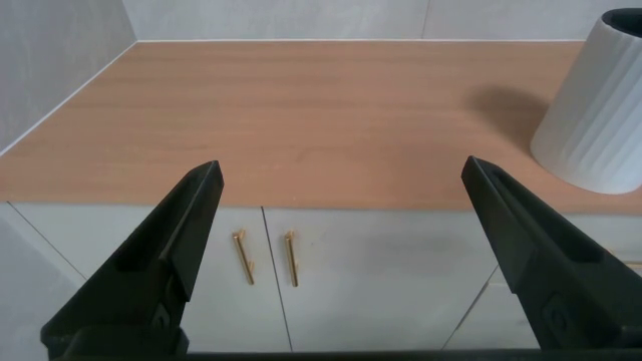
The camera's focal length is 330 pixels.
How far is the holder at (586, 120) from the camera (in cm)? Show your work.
Actual span ≈ 19.6 cm
Opposite edges: (586, 40), (586, 189)
Apparent span = 189 - 40 = 149 px
Depth = focal length × actual span / apparent span = 330 × 19.6 / 149 = 43.4 cm
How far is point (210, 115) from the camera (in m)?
0.61
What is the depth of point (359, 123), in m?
0.58
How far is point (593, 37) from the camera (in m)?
0.39
